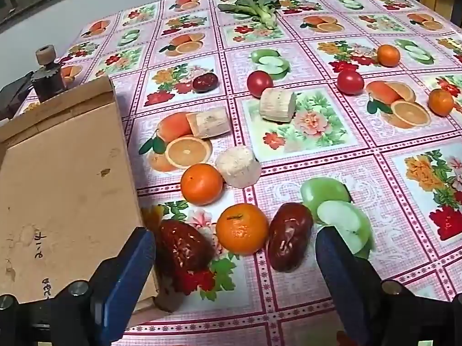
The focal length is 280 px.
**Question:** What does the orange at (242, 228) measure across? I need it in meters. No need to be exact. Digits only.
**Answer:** 0.03

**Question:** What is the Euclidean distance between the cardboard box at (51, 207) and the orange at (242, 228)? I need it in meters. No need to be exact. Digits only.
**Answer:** 0.19

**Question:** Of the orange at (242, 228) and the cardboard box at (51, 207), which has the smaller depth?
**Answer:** orange

